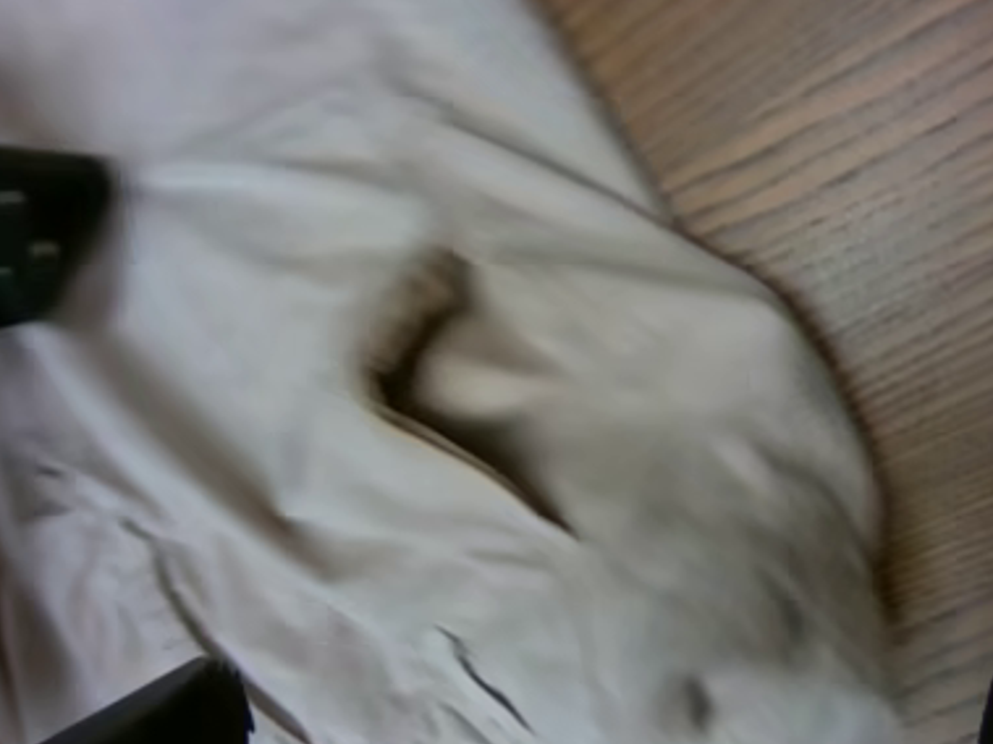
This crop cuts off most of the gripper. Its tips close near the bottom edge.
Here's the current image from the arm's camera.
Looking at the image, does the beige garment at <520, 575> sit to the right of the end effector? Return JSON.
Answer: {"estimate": false}
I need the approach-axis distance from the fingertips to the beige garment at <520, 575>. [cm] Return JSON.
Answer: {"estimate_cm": 18.8}
